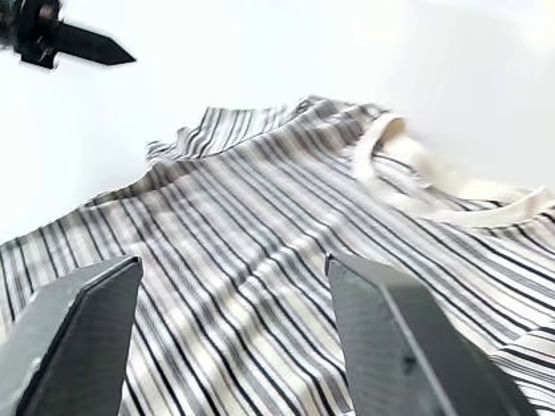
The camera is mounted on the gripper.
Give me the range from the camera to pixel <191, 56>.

55.7 cm

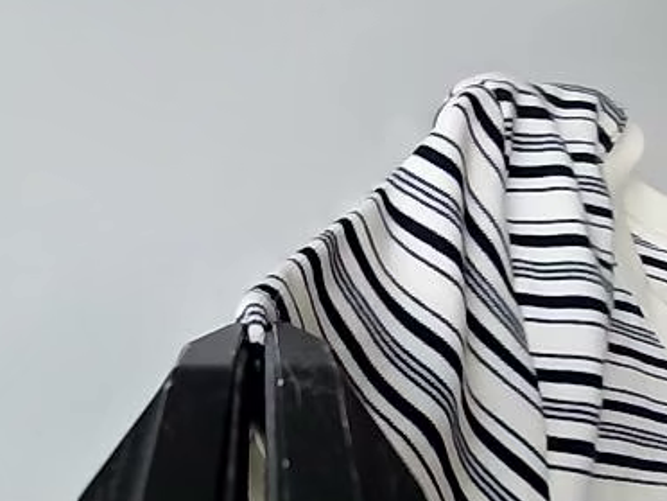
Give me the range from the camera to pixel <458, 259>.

13.7 cm

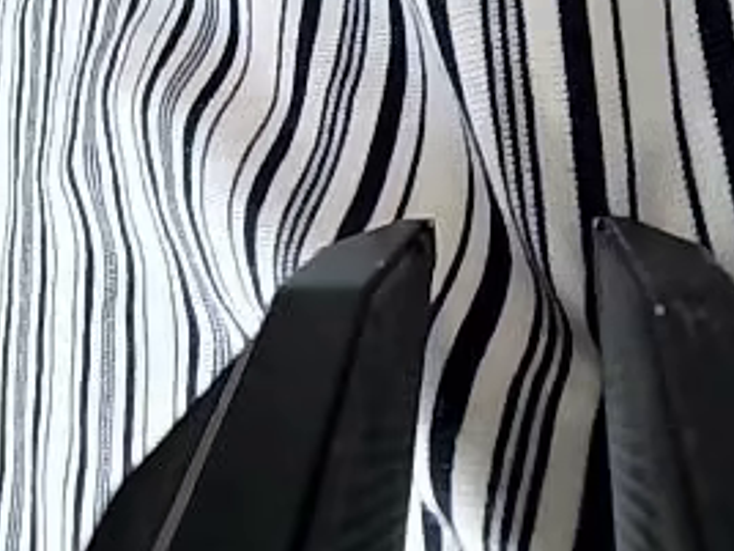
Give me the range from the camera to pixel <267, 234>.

13.6 cm

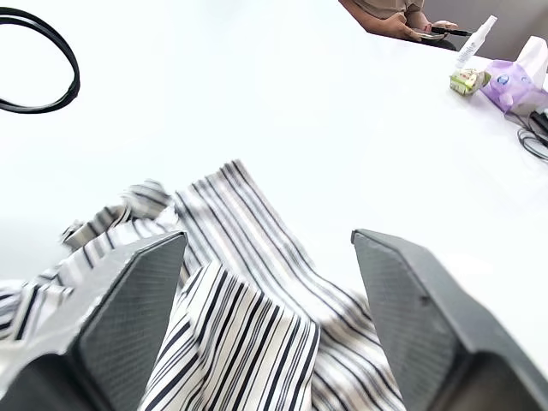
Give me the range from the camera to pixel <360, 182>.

33.9 cm

